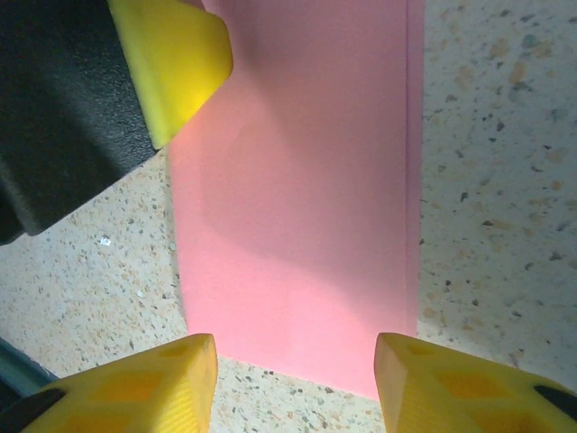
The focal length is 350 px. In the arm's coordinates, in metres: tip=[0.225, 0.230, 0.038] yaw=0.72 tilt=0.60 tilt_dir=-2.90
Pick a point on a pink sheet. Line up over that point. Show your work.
Pink sheet: at (295, 171)
Where the gripper would land: (342, 306)
Offset right in the picture ~ -0.017 m
Offset up in the picture ~ 0.044 m
Picture right, in the arm's axes = (cos(yaw), sin(yaw)) = (cos(0.72), sin(0.72)) = (0.752, 0.659)
Picture up, in the arm's axes = (-sin(yaw), cos(yaw)) = (-0.659, 0.752)
Move = offset right * picture right + offset up * picture up = -0.017 * (0.752, 0.659) + 0.044 * (-0.659, 0.752) = (-0.042, 0.022) m
Target = tip + move = (0.225, 0.230) + (-0.042, 0.022) = (0.183, 0.252) m
Distance to move = sqrt((-0.042)**2 + 0.022**2) = 0.047 m
Lined up before moving (within 0.02 m)? 0.047 >= 0.02, so no
